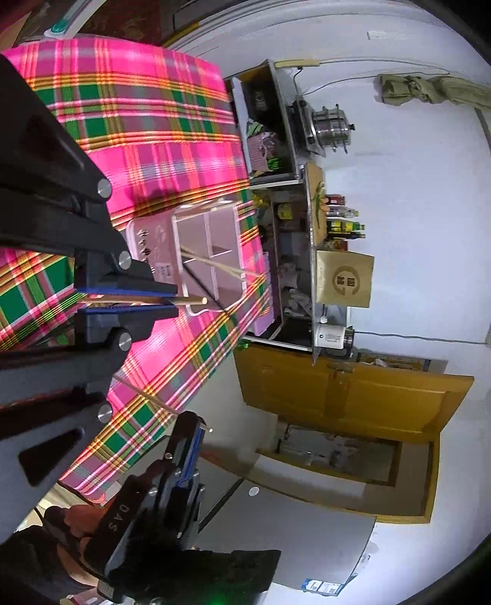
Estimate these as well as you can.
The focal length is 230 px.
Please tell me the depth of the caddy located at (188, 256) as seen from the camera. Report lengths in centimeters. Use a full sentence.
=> The distance between the lens and the caddy located at (188, 256) is 31.6 cm.
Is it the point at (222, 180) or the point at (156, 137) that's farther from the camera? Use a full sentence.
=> Checking the point at (222, 180) against the point at (156, 137), the farther from the camera turns out to be the point at (222, 180).
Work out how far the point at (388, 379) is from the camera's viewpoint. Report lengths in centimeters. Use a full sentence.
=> The image puts the point at (388, 379) at a depth of 121.9 cm.
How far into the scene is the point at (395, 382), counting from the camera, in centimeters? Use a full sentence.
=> In camera coordinates, the point at (395, 382) has a depth of 119.6 cm.
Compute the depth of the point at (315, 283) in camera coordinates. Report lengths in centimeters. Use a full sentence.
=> Along the camera's viewing axis, the point at (315, 283) is 120.5 cm out.
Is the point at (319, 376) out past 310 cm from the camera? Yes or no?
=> no
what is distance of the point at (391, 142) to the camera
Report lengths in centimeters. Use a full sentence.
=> Along the camera's viewing axis, the point at (391, 142) is 93.6 cm out.
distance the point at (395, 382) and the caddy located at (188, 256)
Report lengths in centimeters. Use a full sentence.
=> The direct distance between the point at (395, 382) and the caddy located at (188, 256) works out to 158.1 cm.
